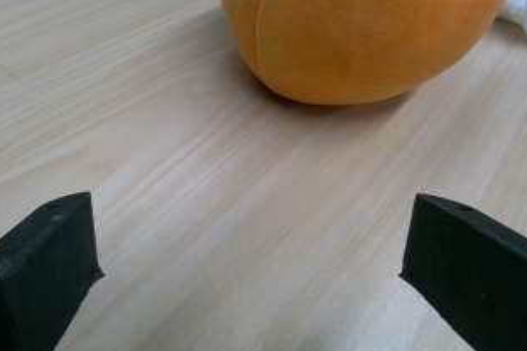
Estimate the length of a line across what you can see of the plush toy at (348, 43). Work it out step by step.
True span: about 9.9 cm
Opposite edges: (239, 43), (473, 43)
Apparent span = 473 - 239 = 234 px
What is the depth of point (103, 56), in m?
0.210
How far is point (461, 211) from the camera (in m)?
0.081
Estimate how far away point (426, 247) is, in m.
0.088
